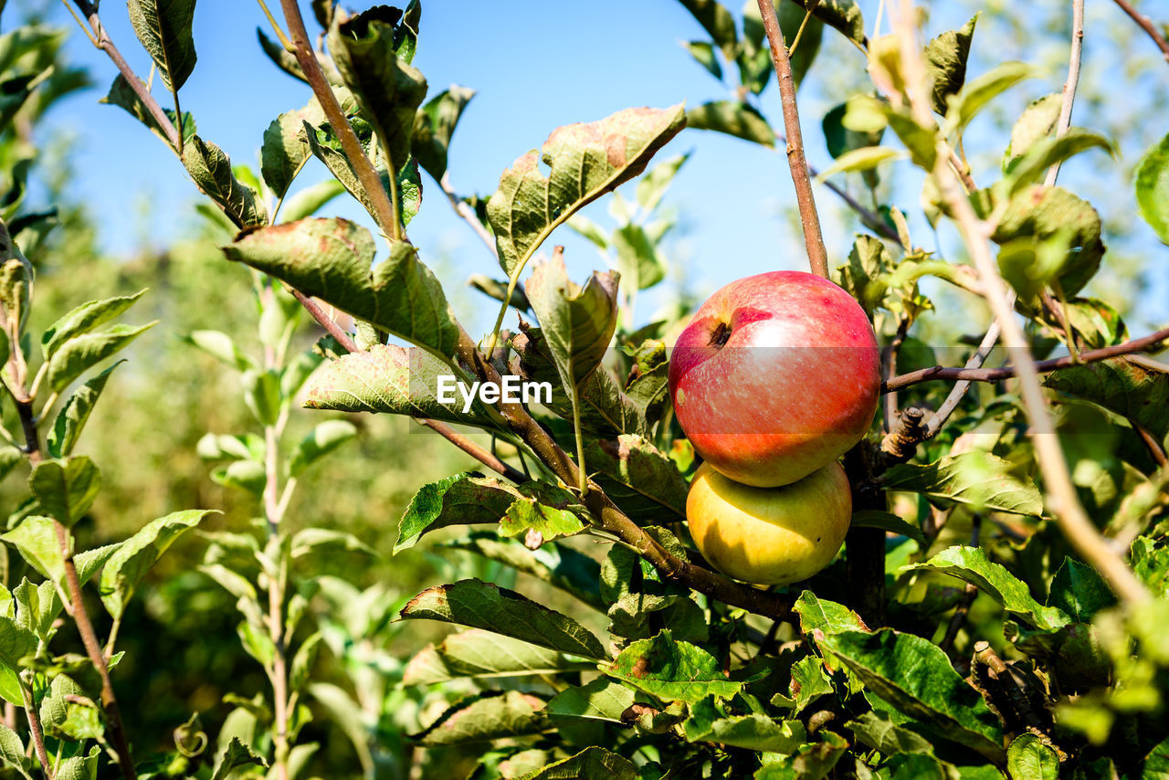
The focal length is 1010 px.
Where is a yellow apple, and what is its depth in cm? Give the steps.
Pixel: (769, 524)
Endpoints: (689, 526), (847, 521)
Apparent span = sqrt((847 - 689)^2 + (526 - 521)^2) = 158 px
Physical span ≈ 6.1 cm
Depth = focal length * physical span / apparent span = 1010 * 6.1 / 158 = 39.0 cm
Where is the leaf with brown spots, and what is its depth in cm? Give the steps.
Pixel: (503, 616)
Endpoints: (414, 596), (604, 648)
Apparent span = sqrt((604 - 414)^2 + (648 - 596)^2) = 197 px
Physical span ≈ 7.7 cm
Depth = focal length * physical span / apparent span = 1010 * 7.7 / 197 = 39.5 cm
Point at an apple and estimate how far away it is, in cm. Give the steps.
Pixel: (775, 376)
Endpoints: (708, 461), (843, 290)
Apparent span = sqrt((843 - 708)^2 + (461 - 290)^2) = 218 px
Physical span ≈ 8.4 cm
Depth = focal length * physical span / apparent span = 1010 * 8.4 / 218 = 38.9 cm
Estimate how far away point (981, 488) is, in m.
0.386
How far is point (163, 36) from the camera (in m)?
0.361
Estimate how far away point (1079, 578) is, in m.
0.369
